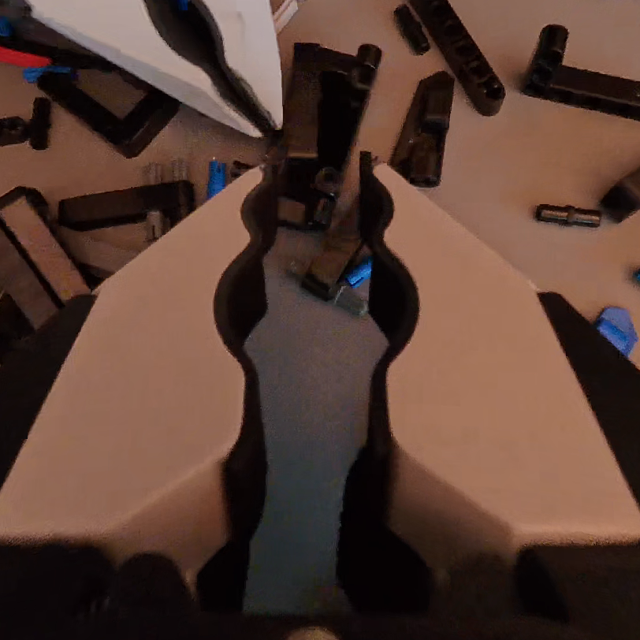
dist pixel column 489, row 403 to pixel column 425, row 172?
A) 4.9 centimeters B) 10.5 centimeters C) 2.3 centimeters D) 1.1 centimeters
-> B)
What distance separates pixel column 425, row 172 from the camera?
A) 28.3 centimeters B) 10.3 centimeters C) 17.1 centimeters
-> C)
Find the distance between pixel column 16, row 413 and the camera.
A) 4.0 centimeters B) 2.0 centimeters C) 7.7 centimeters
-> C)
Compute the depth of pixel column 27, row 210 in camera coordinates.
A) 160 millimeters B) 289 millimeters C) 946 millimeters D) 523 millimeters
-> A)
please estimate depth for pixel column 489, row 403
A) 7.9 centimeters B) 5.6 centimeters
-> A)
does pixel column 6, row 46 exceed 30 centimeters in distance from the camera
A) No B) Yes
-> A)
